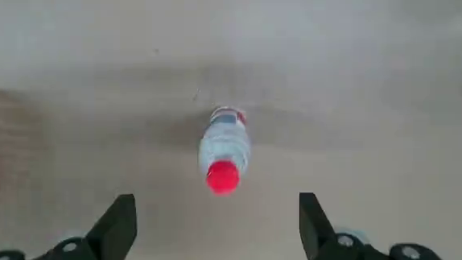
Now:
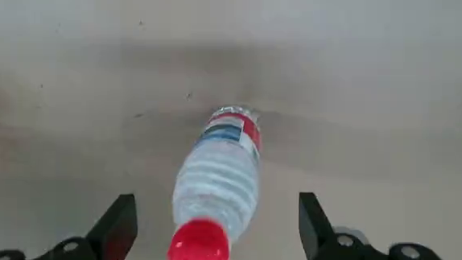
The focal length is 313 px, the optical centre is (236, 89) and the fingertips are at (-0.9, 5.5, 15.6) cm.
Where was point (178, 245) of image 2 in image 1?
[210, 173]
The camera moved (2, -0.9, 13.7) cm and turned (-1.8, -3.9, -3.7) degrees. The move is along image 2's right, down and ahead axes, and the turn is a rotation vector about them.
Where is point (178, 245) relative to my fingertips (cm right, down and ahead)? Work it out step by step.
Same point in image 1: (210, 173)
Lens distortion: small
Corrected for the turn = (210, 173) rotated by (1.8, 3.9, 3.7) degrees = (226, 161)
Disparity in y = 161 − 245 = -84 px
Pixels from centre = 161 − 89 = 72 px
Depth = (focal length × move down − pixels from centre × move ahead) / disparity = (313 × (-0.9) − 72 × 13.7) / (-84) = (-281.7 − 986.4) / (-84) = -1268.1 / (-84) = 15.1 cm
Right of the camera = (x − centre x) × depth / focal length = (178 − 236) × 15.1 / 313 = -2.8 cm
Down from the camera = (y − centre y) × depth / focal length = (245 − 89) × 15.1 / 313 = 7.5 cm
From the fingertips = (right, down, depth) − fingertips = (-2.8, 7.5, 15.1) − (-0.9, 5.5, 15.6) = (-1.9, 2.0, -0.5) cm
Between the fingers? no
